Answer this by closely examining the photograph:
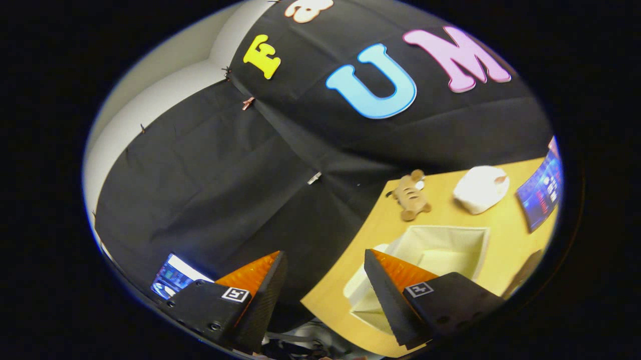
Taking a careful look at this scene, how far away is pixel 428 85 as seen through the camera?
14.42 inches

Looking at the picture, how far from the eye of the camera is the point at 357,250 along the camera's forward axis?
597 millimetres

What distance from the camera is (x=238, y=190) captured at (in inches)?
31.29

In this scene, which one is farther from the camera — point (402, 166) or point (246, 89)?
point (246, 89)

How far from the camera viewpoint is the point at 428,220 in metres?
0.474

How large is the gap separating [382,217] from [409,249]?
34.1 centimetres

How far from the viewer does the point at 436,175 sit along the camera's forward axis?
60.3cm

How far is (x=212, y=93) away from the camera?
81.6 cm

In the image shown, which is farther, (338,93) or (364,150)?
(364,150)

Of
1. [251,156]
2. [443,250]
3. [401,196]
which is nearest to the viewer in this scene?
[443,250]

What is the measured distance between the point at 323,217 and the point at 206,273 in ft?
2.621

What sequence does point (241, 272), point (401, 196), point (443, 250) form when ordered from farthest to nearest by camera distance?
point (401, 196)
point (443, 250)
point (241, 272)

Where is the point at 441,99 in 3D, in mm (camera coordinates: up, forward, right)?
(346, 379, 408)

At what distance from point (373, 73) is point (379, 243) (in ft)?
2.400

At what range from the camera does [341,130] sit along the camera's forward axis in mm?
784

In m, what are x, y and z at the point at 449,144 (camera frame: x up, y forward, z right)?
(0.192, 0.497, 0.500)

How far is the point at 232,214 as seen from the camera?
747 millimetres

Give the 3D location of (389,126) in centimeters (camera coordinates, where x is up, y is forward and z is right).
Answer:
(28.9, 61.1, 27.5)

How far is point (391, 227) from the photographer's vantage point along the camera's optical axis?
1.904 ft

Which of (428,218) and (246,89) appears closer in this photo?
(428,218)

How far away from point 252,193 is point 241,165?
0.196m

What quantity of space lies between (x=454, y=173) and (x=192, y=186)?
1257mm

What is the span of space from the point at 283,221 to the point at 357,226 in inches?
19.06
